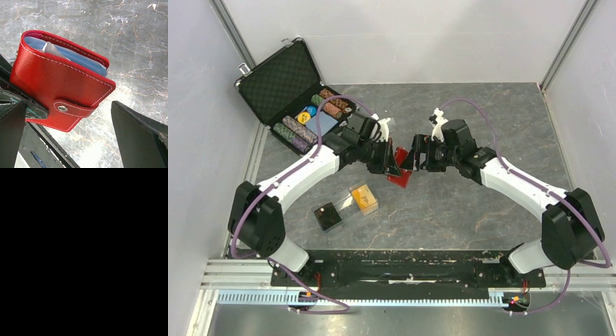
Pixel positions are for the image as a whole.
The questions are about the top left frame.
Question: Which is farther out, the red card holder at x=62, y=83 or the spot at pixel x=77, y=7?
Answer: spot at pixel x=77, y=7

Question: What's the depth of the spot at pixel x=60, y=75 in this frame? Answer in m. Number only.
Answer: 0.121

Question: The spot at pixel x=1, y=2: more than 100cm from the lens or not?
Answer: no

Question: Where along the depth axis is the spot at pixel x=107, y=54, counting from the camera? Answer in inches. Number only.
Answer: 11.4

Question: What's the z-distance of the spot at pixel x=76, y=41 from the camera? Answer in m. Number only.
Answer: 0.328

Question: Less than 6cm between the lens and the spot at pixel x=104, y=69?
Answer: no

